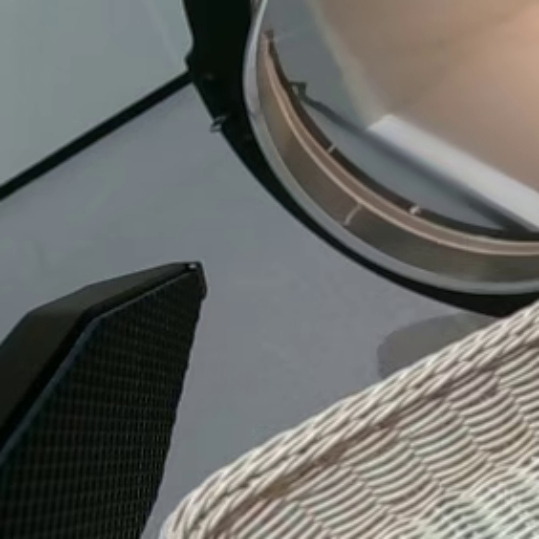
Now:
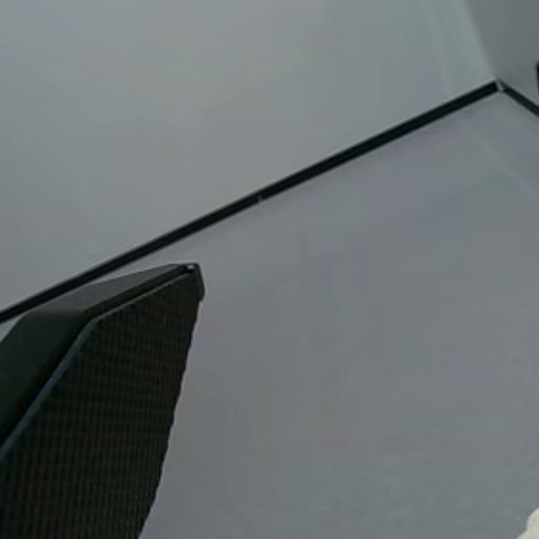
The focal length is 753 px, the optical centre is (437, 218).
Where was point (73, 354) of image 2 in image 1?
on the gripper
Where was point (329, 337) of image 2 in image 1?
hidden
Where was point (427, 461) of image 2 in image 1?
[191, 450]
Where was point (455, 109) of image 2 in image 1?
[190, 80]
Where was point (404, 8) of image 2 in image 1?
out of view
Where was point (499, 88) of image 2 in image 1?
hidden
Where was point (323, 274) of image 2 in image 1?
[64, 277]
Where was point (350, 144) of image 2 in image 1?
[80, 130]
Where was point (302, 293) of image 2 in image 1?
[43, 301]
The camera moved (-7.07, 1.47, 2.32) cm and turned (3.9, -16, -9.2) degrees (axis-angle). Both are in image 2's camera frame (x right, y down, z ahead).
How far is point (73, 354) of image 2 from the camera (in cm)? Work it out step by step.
Same point in image 1: it moves with the camera, so can't triangulate
Estimated depth ~ 8.0 cm
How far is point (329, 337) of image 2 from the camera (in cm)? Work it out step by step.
Same point in image 1: hidden, so can't triangulate
Estimated depth ~ 116.6 cm
